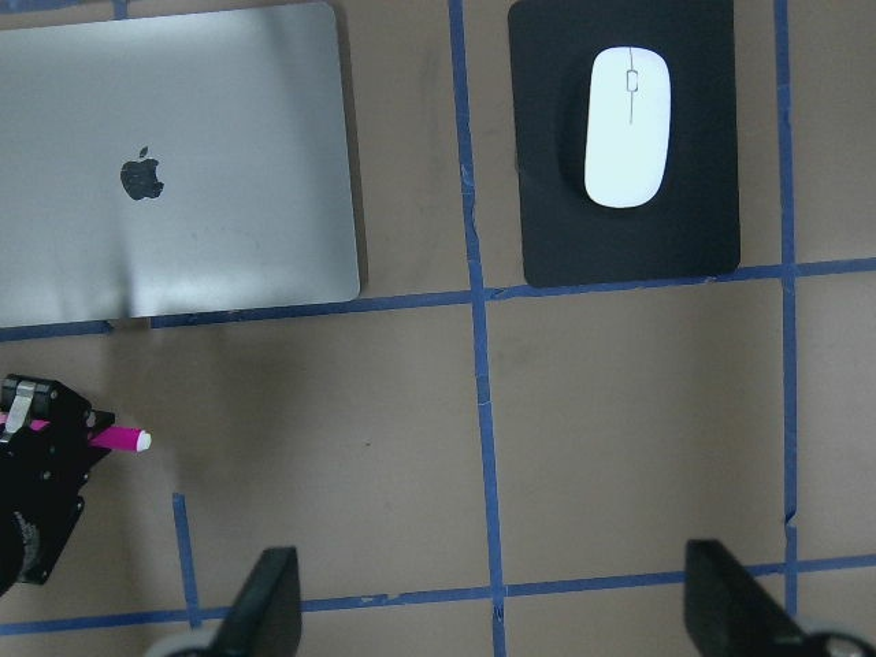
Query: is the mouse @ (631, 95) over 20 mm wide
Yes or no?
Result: yes
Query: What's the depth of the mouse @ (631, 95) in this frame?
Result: Its depth is about 442 mm.
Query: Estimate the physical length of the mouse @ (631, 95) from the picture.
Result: Looks like 110 mm.
